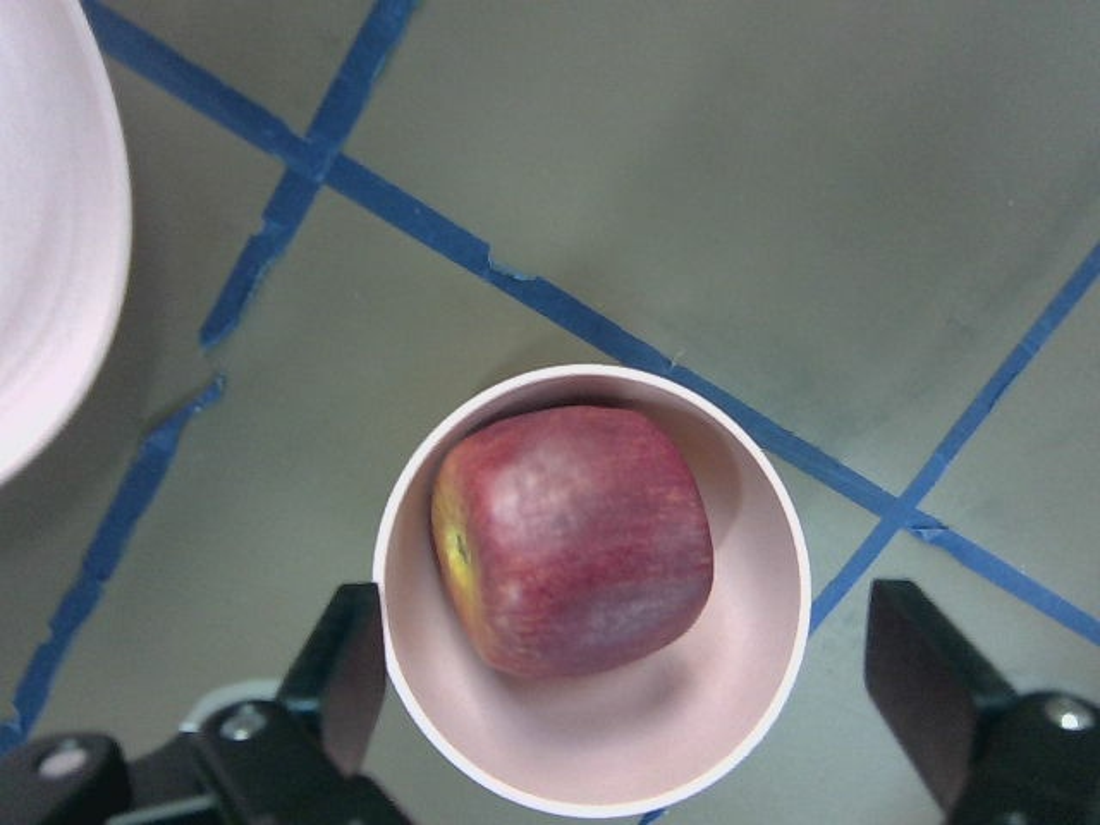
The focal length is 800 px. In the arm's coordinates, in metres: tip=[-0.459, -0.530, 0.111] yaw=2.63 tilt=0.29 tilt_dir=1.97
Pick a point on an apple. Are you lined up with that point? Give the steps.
Apple: pixel (571, 533)
Spot straight below the gripper: (568, 490)
Error right in the picture ≈ 0.000 m
Error up in the picture ≈ -0.009 m
Picture right, in the arm's axes = (cos(yaw), sin(yaw)) = (cos(2.63), sin(2.63)) = (-0.872, 0.490)
Picture up, in the arm's axes = (-sin(yaw), cos(yaw)) = (-0.490, -0.872)
Move = error right · picture right + error up · picture up = 0.000 · (-0.872, 0.490) + (-0.009) · (-0.490, -0.872) = (0.004, 0.008) m
Goal = tip + move = (-0.459, -0.530) + (0.004, 0.008) = (-0.455, -0.522) m
Length of the move = √(0.004² + 0.008²) = 0.009 m
Lined up (within 0.02 m)? 0.009 < 0.02, so yes
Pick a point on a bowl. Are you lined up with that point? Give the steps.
Bowl: pixel (628, 739)
Spot straight below the gripper: (568, 490)
Error right in the picture ≈ 0.016 m
Error up in the picture ≈ -0.082 m
Picture right, in the arm's axes = (cos(yaw), sin(yaw)) = (cos(2.63), sin(2.63)) = (-0.872, 0.490)
Picture up, in the arm's axes = (-sin(yaw), cos(yaw)) = (-0.490, -0.872)
Move = error right · picture right + error up · picture up = 0.016 · (-0.872, 0.490) + (-0.082) · (-0.490, -0.872) = (0.026, 0.079) m
Goal = tip + move = (-0.459, -0.530) + (0.026, 0.079) = (-0.433, -0.451) m
Length of the move = √(0.026² + 0.079²) = 0.083 m
Lined up (within 0.02 m)? 0.083 ≥ 0.02, so no
